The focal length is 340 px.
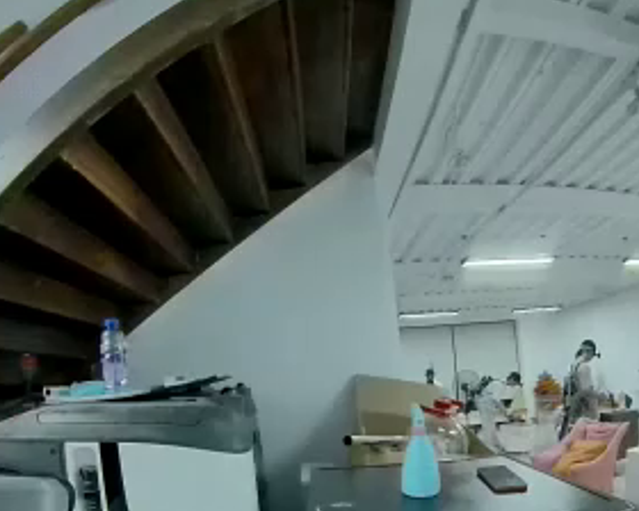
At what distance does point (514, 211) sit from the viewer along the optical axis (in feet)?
10.940

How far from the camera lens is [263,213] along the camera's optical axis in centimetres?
208.4

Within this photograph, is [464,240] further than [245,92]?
Yes

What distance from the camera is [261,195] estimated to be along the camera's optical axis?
189.4 centimetres

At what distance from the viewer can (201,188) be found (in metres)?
1.510

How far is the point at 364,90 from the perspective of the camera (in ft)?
6.215

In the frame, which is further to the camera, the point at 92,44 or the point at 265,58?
the point at 265,58

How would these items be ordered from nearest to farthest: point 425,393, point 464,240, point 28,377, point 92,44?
point 92,44, point 28,377, point 425,393, point 464,240

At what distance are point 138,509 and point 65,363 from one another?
1618 millimetres

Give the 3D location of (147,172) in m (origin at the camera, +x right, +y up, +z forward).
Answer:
(-0.662, 0.356, 1.286)

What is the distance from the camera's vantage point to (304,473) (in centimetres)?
135.7

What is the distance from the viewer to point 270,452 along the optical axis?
65.34 inches

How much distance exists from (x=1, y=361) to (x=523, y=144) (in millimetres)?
3540

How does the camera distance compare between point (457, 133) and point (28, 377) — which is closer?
point (28, 377)

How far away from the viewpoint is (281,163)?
6.289 feet

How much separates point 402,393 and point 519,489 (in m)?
1.203

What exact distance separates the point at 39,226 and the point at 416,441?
1324 millimetres

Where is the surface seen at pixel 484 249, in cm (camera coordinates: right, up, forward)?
(201.9, 12.8, 421.3)

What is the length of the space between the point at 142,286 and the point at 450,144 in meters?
2.222

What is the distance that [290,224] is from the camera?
6.908 ft

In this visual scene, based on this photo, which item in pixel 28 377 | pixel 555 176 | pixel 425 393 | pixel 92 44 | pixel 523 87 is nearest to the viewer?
pixel 92 44

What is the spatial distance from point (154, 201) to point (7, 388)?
122.3cm

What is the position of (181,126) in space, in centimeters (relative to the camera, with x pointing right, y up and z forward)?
(-50.0, 50.7, 125.7)
